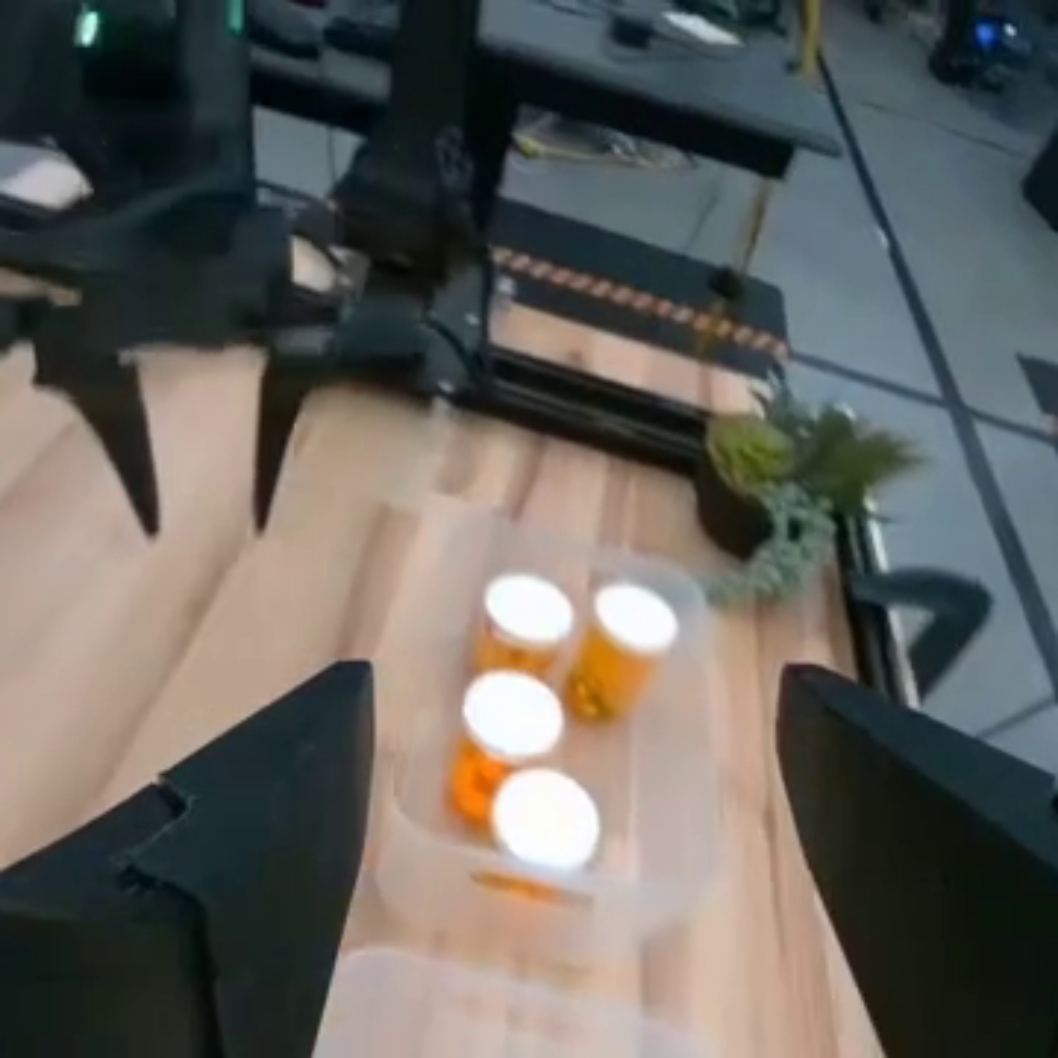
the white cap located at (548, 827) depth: 0.390 metres
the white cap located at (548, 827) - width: 0.045 metres
